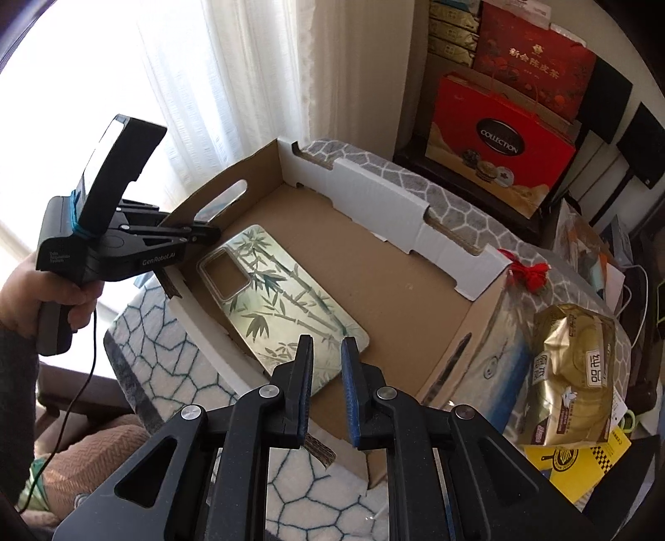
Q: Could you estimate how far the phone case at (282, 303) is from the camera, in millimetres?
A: 201 millimetres
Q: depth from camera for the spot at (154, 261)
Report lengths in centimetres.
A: 15.2 centimetres
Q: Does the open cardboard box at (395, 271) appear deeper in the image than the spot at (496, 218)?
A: no
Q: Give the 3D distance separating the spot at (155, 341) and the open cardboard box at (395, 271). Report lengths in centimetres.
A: 23.6 centimetres
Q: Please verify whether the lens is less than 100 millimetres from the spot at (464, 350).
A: no
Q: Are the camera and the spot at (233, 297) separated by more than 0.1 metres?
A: yes
